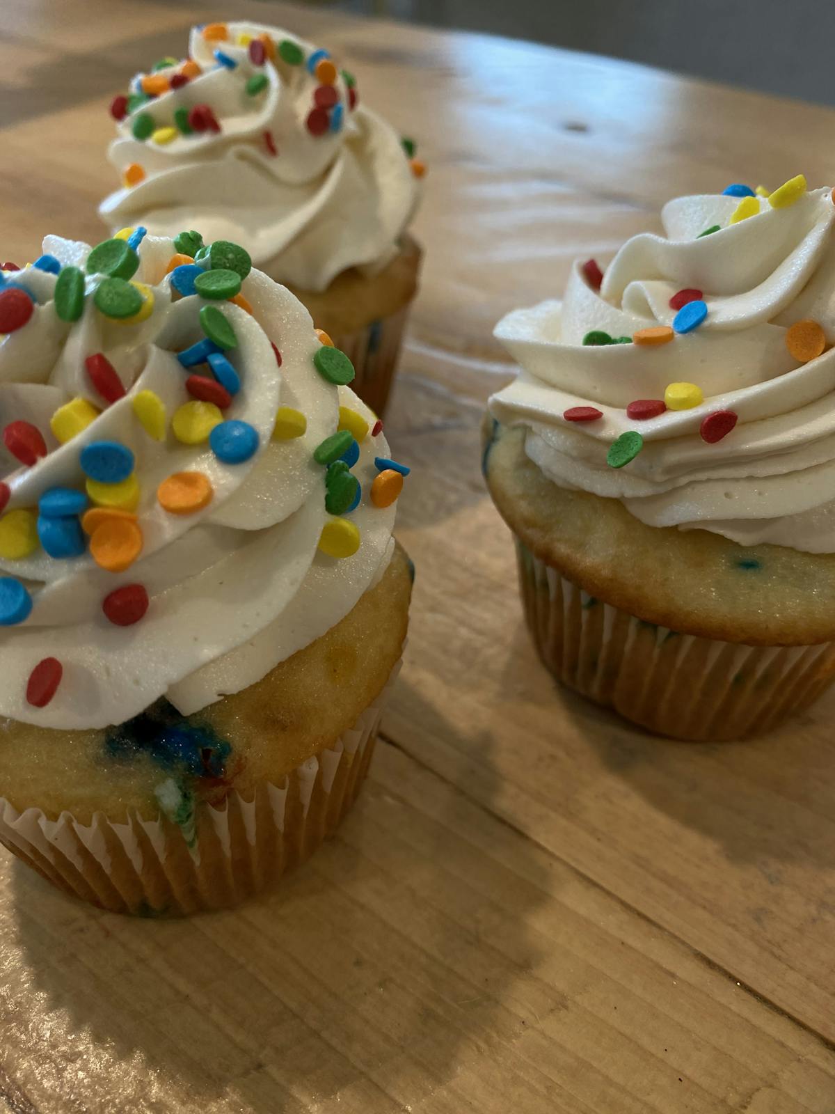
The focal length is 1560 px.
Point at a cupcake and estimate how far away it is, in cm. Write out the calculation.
Pixel: (280, 179)
Edge pixels: (159, 63), (406, 313)
Span in the image = √((406 - 159)² + (313 - 63)²) = 351 px
Real span ≈ 7.7 cm
Depth = focal length × real span / span in the image = 1560 × 7.7 / 351 = 34.2 cm
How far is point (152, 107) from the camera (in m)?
0.34
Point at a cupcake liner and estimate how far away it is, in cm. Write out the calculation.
Pixel: (374, 356)
Edge pixels: (367, 404), (382, 317)
Span in the image = √((382 - 367)² + (404 - 317)²) = 88 px
Real span ≈ 2.0 cm
Depth = focal length × real span / span in the image = 1560 × 2.0 / 88 = 35.5 cm
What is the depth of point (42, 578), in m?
0.24
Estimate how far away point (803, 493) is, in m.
0.27
